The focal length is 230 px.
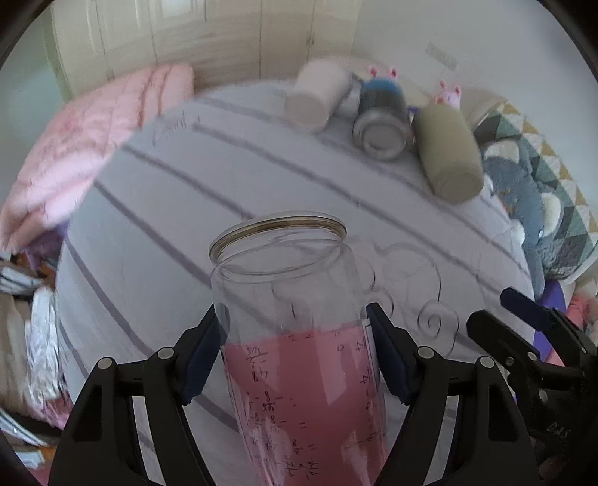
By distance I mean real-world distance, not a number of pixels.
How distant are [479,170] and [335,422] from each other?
0.791 ft

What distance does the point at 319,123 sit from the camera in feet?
0.749

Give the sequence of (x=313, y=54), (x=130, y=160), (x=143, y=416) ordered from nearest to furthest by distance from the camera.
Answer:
(x=143, y=416)
(x=130, y=160)
(x=313, y=54)

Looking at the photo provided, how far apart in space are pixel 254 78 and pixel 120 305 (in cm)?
193.3

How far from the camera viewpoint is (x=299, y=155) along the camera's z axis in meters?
0.218

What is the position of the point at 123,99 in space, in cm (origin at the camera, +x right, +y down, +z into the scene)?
(-71.1, -61.4, 61.0)

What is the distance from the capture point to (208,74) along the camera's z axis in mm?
1302

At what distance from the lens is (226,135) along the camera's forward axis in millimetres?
226

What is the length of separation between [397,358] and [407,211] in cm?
16.1

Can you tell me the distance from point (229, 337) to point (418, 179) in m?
0.241

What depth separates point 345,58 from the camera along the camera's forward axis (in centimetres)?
117.9

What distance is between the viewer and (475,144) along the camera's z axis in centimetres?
17.7

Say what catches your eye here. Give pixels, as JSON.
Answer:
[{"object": "clear cup", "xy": [299, 337]}]

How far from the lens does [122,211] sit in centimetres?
17.1

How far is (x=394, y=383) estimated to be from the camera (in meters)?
0.070

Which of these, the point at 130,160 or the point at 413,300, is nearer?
the point at 413,300

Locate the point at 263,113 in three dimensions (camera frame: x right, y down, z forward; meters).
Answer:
(-0.039, -0.167, 0.253)
